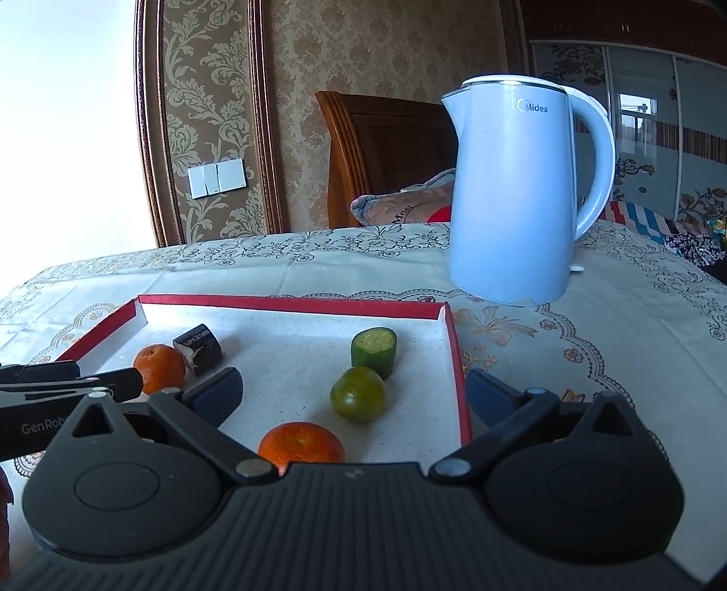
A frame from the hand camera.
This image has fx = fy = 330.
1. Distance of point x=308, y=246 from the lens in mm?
526
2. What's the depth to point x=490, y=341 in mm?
267
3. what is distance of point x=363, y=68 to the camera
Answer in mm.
1206
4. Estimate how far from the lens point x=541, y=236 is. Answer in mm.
299
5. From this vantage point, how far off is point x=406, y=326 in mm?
273
